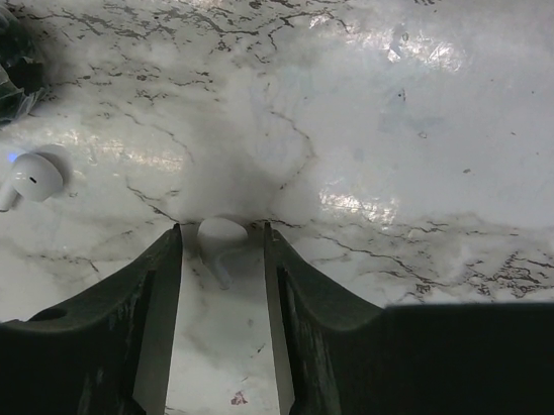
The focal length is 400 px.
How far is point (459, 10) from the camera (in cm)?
12.3
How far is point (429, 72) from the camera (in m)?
0.130
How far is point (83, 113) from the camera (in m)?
0.142
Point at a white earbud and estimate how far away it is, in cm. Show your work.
Position in the image: (34, 178)
Edge pixels: (19, 156), (31, 200)
Size in pixels = √((31 − 19)² + (200 − 156)²) = 46 px
Real size ≈ 1.6 cm
Depth = focal length × real size / size in pixels = 400 × 1.6 / 46 = 13.9 cm
